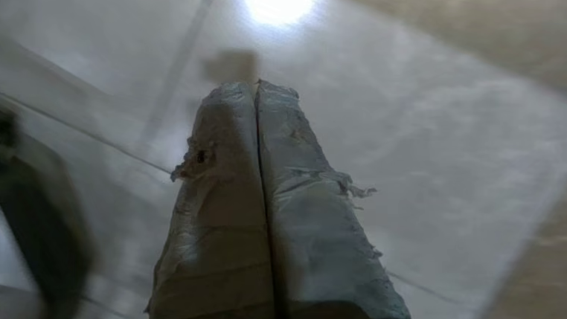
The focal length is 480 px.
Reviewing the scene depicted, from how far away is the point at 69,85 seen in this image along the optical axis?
674 mm

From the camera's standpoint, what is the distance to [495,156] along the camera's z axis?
73.4 centimetres

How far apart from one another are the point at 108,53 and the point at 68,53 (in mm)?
62

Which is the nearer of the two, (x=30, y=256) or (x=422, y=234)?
(x=30, y=256)

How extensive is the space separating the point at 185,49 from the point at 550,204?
1.873 ft

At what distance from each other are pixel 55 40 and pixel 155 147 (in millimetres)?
218

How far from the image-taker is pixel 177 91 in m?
0.69

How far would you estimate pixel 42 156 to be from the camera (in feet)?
2.30

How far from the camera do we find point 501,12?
684mm

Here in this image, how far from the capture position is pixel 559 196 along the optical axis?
74.8cm

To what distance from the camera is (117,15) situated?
65.2 cm

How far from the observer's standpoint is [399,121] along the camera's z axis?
2.345 feet

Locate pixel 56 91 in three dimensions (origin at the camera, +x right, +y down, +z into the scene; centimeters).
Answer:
(-34.3, -10.2, 67.5)

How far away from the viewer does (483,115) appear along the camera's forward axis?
28.29 inches

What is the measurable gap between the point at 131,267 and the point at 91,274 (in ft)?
0.23

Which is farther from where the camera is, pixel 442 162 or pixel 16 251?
pixel 442 162

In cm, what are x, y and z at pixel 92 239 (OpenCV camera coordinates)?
(-30.8, 13.0, 74.3)

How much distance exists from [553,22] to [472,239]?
0.33 metres

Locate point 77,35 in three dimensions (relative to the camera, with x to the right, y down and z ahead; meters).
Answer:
(-0.303, -0.182, 0.655)

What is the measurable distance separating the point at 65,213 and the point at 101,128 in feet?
0.51
